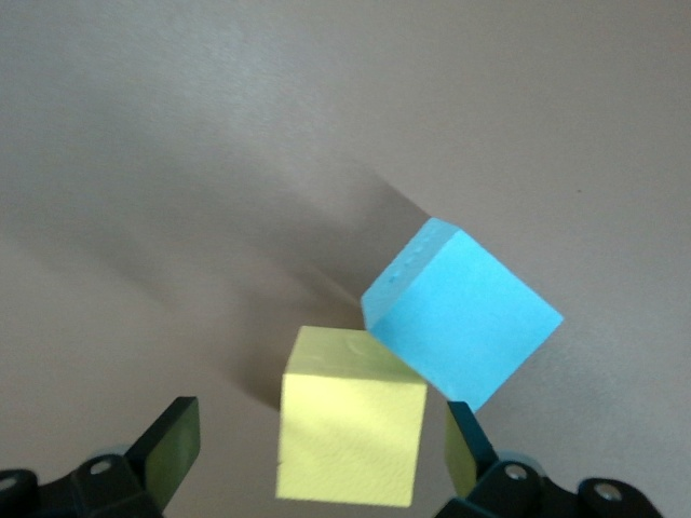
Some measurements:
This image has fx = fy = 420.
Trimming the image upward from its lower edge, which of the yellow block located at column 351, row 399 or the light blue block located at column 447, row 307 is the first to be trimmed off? the yellow block
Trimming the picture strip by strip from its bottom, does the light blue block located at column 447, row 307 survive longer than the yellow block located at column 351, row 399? yes
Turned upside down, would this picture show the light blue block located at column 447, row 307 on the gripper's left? yes
